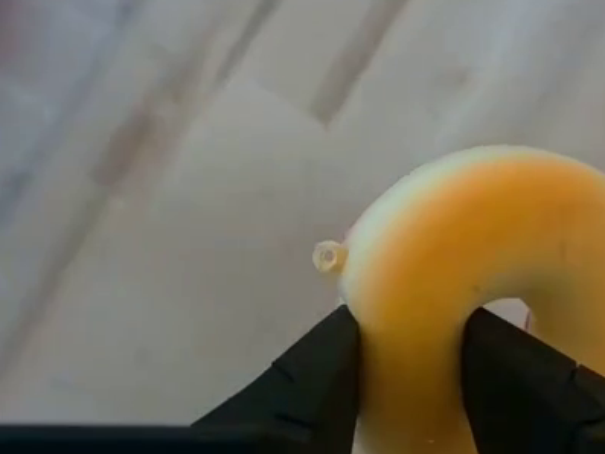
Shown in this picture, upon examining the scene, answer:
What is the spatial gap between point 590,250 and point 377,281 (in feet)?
0.14

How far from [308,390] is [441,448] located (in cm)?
4.2

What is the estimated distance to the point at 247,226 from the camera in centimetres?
18.7

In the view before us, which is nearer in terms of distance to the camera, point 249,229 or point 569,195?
point 569,195

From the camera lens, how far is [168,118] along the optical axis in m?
0.19

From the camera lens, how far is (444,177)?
0.09 meters

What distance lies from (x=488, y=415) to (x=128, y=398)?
0.471 ft

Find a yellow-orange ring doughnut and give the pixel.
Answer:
[544,246]

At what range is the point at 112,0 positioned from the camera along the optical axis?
0.632 ft

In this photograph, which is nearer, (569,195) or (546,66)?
(569,195)

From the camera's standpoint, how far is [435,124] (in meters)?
0.19

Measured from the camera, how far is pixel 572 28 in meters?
0.19

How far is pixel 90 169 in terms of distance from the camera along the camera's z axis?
19.0cm

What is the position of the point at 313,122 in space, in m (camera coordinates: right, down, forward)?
(0.005, -0.040, 0.189)

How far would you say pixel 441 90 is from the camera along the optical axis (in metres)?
0.19

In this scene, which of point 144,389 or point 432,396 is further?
point 144,389

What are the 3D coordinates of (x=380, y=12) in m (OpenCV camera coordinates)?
(0.031, -0.083, 0.190)
